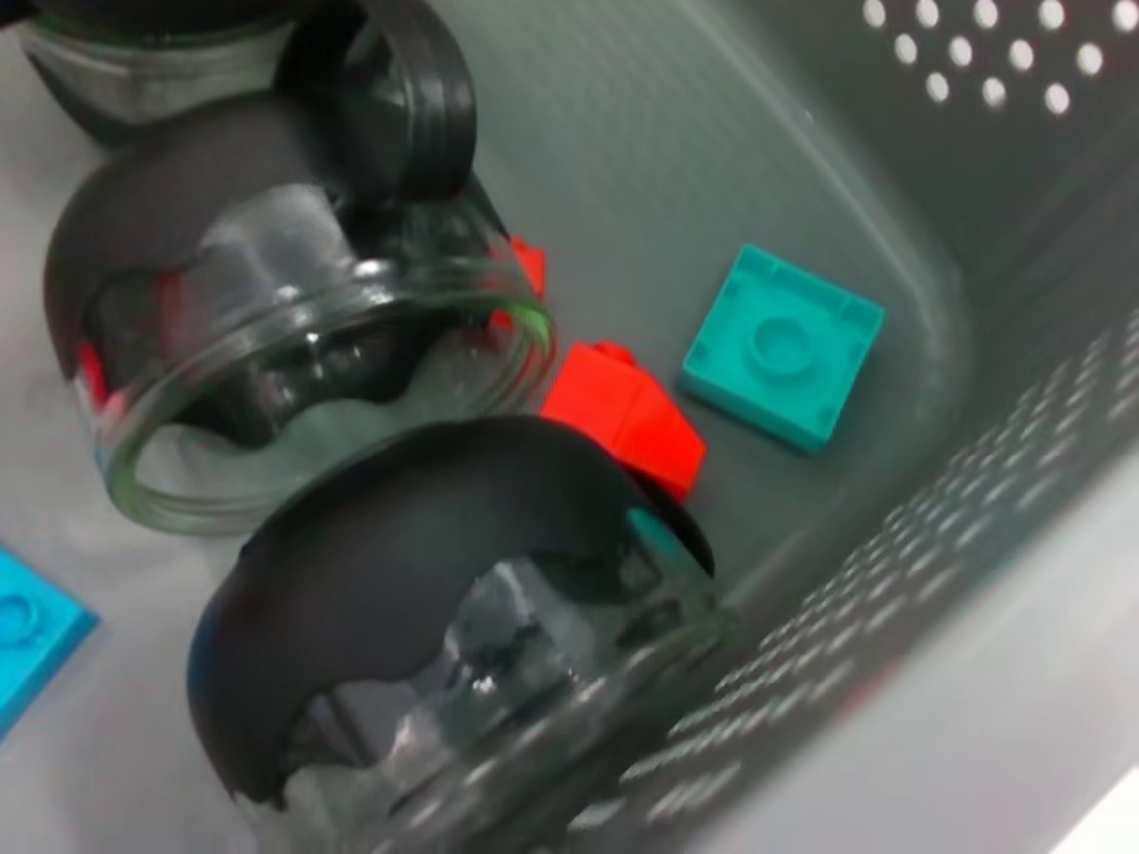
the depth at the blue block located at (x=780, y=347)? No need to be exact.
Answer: 22 cm
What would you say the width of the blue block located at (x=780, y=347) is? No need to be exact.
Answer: 3 cm
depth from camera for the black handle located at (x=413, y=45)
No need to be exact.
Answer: 14 cm
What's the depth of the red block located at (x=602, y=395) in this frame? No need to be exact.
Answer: 20 cm
